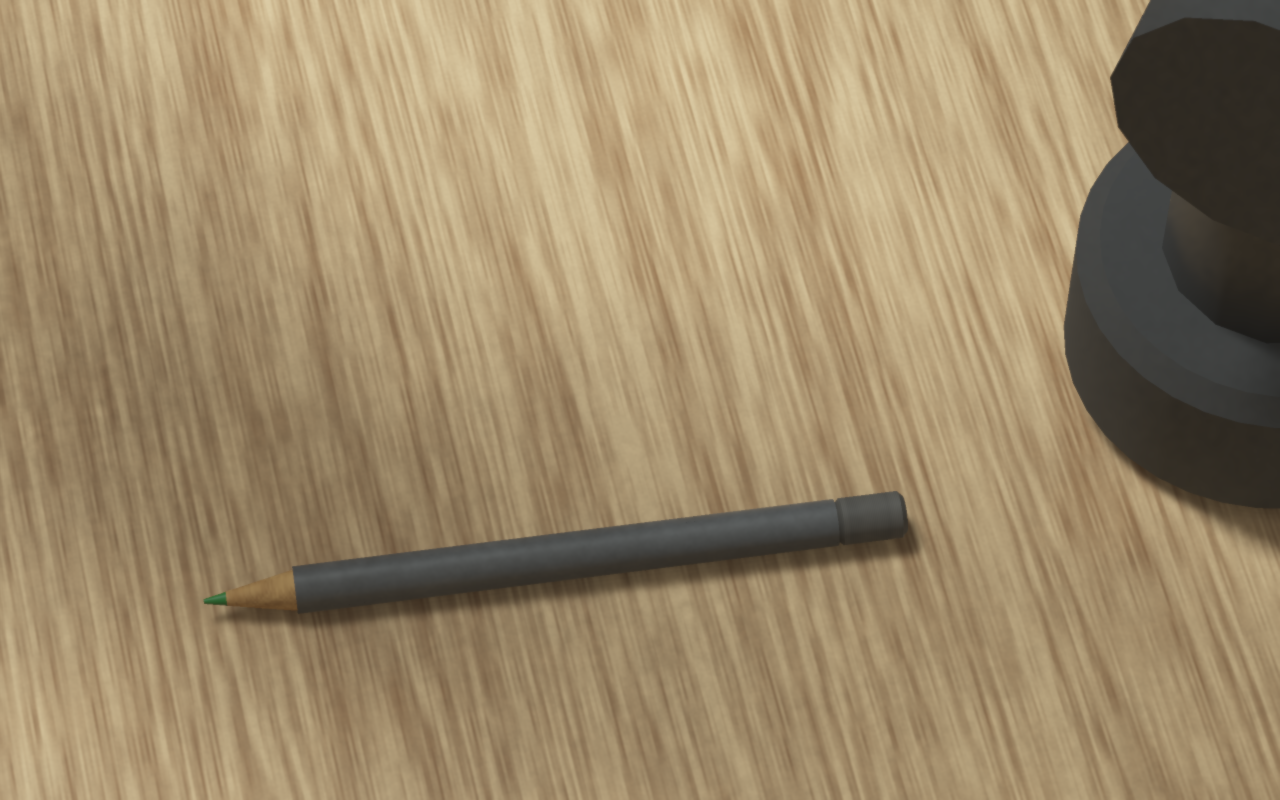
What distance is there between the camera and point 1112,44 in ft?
2.891

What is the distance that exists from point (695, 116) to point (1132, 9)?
3.59 inches

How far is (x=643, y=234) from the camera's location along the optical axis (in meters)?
0.855

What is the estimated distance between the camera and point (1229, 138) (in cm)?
74.3

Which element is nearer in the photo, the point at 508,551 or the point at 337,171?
the point at 508,551

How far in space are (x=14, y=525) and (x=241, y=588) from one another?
4.7cm

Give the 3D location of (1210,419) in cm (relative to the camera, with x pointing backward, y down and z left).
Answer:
(-79.8, 0.3, -10.2)

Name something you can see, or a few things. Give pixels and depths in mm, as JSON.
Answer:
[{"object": "pen", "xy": [576, 554], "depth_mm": 806}]

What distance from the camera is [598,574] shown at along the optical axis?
0.809 m

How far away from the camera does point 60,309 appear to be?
0.845 metres

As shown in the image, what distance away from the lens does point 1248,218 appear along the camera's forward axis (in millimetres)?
757

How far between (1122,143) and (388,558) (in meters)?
0.172

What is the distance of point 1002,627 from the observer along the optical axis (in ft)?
2.649

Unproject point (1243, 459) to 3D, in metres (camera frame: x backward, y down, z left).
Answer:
(-0.805, 0.011, -0.109)

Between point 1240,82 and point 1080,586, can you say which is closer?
point 1240,82

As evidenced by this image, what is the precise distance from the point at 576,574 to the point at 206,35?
0.147 meters

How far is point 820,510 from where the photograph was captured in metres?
0.811
